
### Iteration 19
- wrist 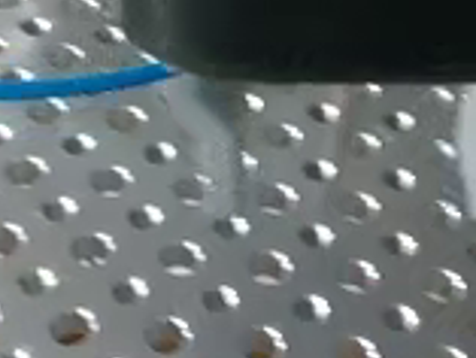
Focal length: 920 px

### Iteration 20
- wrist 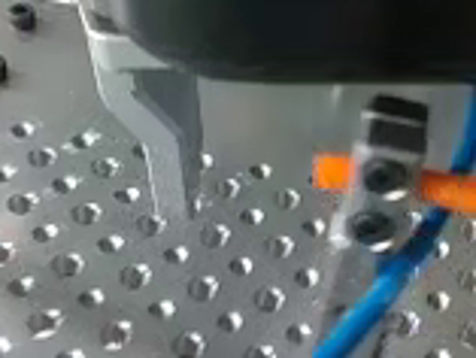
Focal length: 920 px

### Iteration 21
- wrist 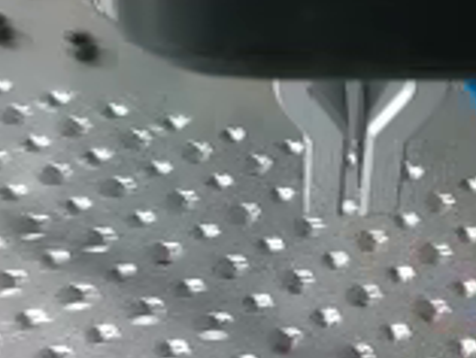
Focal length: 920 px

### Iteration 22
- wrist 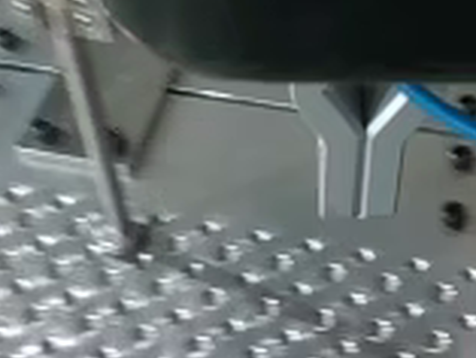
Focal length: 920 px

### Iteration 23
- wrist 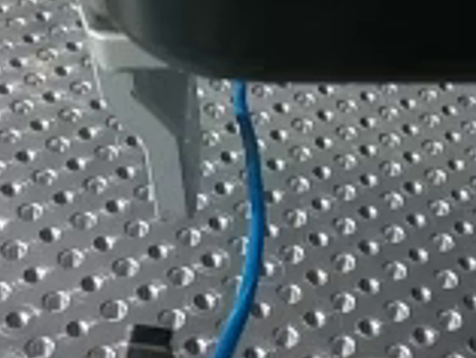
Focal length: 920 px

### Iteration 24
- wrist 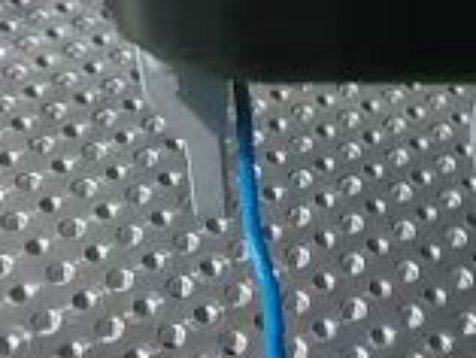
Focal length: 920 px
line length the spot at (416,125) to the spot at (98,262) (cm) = 15.3
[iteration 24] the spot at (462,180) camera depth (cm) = 37.2
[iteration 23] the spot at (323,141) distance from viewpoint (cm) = 41.0
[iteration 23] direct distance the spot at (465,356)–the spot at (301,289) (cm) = 6.3
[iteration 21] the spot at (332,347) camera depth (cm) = 25.9
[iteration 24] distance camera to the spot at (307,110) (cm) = 39.1
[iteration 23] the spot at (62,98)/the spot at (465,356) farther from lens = spot at (62,98)
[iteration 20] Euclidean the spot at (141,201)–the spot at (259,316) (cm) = 5.6
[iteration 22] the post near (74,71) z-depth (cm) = 28.4
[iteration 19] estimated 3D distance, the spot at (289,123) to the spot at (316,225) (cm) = 3.2
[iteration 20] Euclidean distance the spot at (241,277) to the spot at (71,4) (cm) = 14.2
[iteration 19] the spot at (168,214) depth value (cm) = 21.6
